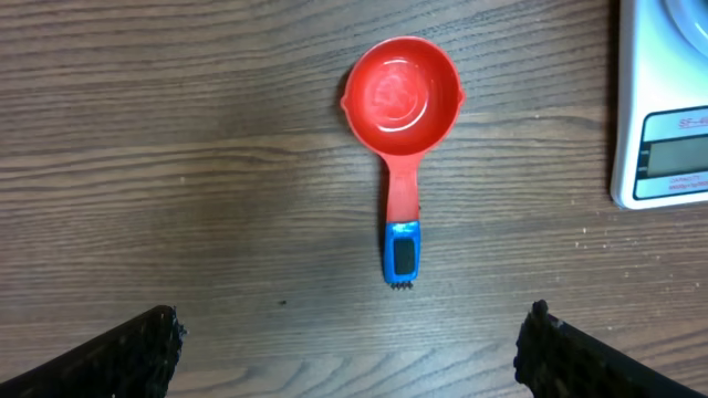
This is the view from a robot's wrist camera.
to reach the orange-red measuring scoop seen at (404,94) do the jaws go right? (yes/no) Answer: yes
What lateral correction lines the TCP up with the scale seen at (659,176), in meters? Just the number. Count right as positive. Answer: 0.192
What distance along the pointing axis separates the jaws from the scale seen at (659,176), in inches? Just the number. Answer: 5.4
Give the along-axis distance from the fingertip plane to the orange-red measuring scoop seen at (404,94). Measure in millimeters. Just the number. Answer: 156
